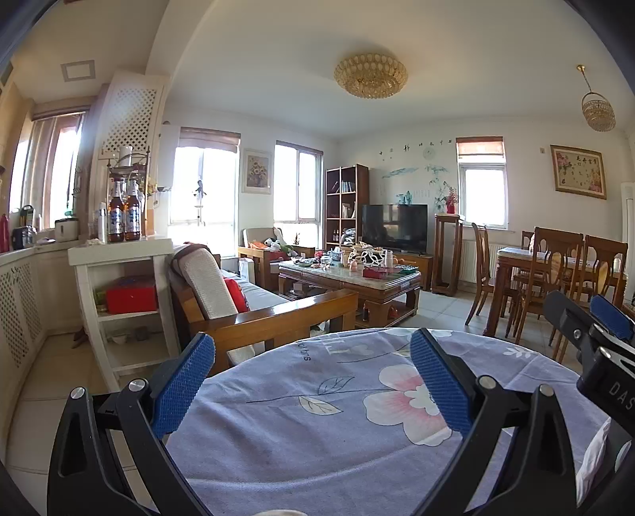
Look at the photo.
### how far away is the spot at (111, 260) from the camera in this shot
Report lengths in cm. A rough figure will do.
around 72 centimeters

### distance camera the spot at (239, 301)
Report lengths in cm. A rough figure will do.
around 112 centimeters

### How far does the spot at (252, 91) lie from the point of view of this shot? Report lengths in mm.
around 2624 millimeters

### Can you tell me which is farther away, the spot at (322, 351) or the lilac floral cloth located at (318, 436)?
the spot at (322, 351)

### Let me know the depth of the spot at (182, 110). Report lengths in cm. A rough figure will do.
around 265 centimeters

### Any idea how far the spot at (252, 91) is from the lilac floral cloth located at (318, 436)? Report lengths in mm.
around 3576 millimeters

